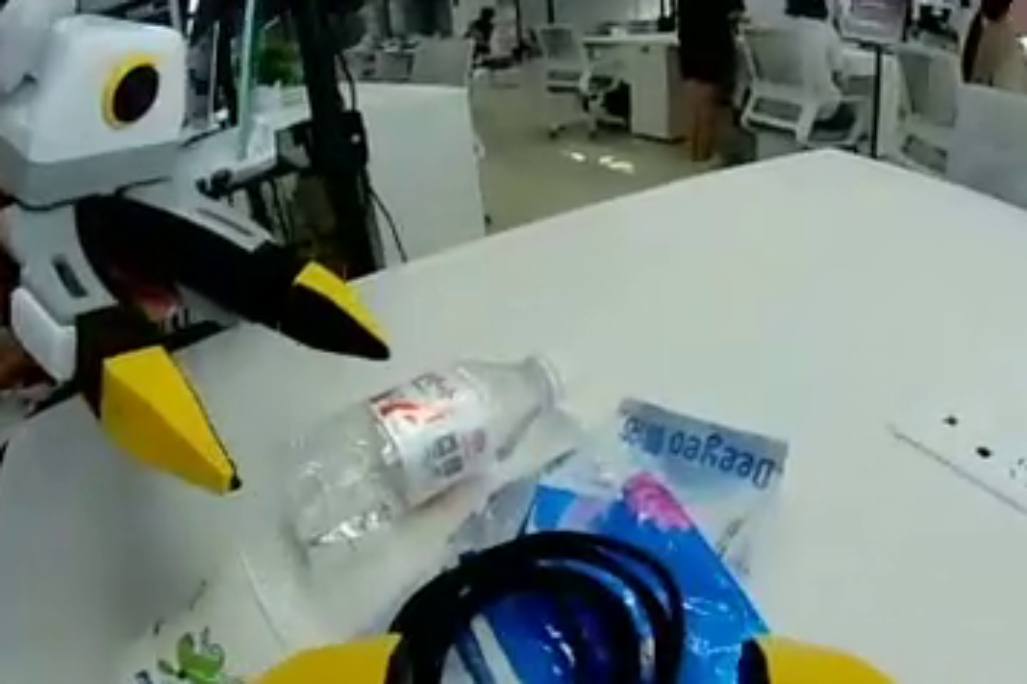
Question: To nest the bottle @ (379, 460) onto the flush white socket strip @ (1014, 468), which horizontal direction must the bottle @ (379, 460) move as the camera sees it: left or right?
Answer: right

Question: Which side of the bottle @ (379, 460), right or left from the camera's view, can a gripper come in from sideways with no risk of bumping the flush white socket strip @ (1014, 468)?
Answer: left

